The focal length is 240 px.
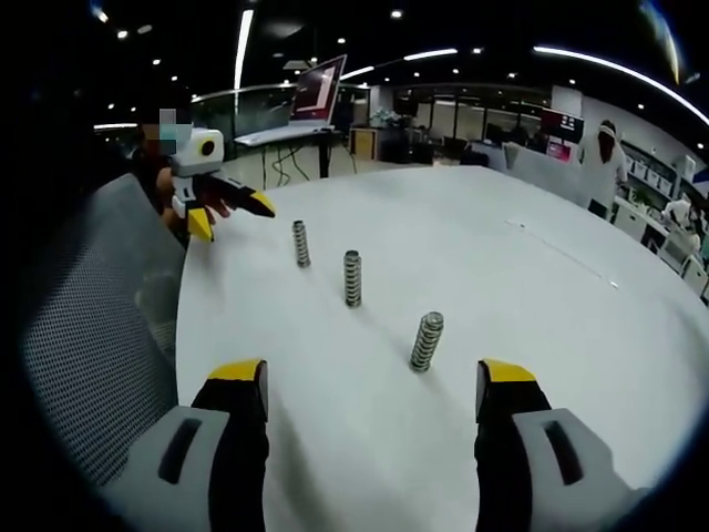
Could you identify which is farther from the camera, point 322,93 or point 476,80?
point 476,80

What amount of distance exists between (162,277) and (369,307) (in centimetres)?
31.9

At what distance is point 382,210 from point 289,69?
567.0cm

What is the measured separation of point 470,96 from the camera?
3797 millimetres

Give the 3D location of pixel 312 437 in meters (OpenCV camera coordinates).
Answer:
(-0.034, 0.116, 0.123)

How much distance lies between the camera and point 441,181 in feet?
2.191

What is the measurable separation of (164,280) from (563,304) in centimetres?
56.9

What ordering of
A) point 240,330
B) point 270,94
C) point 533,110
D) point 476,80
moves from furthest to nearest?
point 270,94
point 476,80
point 533,110
point 240,330

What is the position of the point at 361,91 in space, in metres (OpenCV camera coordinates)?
(-0.043, -4.219, 4.640)

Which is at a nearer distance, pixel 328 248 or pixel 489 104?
pixel 328 248

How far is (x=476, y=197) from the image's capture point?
54.9 centimetres

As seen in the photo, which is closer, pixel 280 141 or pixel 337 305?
pixel 337 305

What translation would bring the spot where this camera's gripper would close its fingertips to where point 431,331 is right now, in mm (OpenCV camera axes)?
(40, -18, 17)

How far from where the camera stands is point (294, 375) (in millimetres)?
165

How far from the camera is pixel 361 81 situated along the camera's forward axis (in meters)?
4.520

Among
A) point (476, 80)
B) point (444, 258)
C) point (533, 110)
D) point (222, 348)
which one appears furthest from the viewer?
point (476, 80)

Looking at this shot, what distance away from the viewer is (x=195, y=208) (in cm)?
22.1

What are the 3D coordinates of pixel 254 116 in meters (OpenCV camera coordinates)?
(-2.441, -3.280, 4.092)

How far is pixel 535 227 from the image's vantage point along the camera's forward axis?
1.368 feet

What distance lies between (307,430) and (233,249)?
29.5 cm

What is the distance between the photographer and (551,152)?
2.230 meters

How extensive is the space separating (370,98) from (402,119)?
1.162m

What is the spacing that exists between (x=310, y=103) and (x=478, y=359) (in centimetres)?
85.3

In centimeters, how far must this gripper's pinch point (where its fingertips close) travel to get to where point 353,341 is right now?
7.1

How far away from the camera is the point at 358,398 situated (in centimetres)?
15.0

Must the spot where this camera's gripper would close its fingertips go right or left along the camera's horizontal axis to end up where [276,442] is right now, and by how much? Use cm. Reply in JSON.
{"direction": "left", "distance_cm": 6.3}

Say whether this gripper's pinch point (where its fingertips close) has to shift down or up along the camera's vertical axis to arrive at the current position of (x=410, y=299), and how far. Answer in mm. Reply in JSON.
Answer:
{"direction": "up", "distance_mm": 24}
